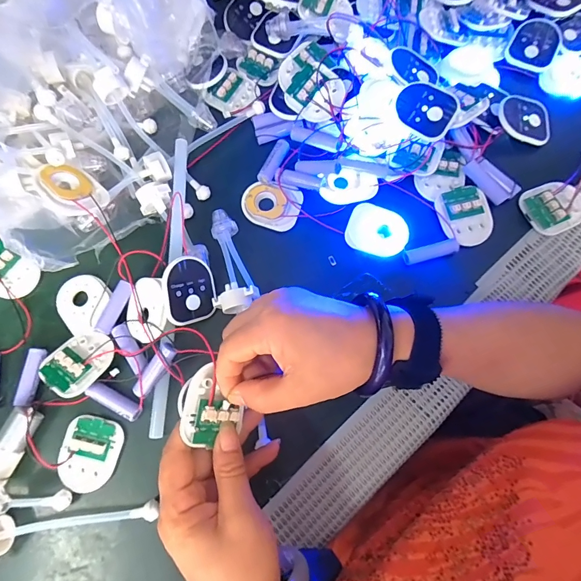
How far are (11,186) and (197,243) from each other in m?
0.169

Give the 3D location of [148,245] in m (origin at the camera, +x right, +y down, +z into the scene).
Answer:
(-0.148, -0.047, 0.394)

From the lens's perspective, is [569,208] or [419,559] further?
[569,208]

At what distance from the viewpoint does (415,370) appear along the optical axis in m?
0.244

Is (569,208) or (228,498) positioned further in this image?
(569,208)

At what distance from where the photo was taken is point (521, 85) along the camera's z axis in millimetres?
412

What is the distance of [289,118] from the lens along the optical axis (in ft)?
1.246

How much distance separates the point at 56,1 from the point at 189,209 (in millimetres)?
196

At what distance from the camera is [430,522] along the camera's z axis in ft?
0.795

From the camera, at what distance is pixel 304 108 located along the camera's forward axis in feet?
1.214

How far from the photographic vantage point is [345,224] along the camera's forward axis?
368 mm

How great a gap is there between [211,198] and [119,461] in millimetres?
254

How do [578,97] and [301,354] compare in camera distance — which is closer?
[301,354]

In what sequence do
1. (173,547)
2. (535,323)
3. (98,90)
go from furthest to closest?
(98,90)
(535,323)
(173,547)

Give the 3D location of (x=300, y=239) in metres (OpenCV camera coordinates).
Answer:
(0.009, -0.050, 0.368)

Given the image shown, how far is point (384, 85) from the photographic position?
1.171 ft

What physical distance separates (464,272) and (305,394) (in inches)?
8.31

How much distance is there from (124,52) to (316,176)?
0.743ft

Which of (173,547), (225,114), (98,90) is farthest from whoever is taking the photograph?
(225,114)

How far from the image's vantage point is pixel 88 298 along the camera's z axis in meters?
0.353

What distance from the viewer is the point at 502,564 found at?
20.1 cm

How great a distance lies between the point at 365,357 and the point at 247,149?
0.266 m

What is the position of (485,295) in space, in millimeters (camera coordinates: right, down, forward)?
(178, 5, 347)
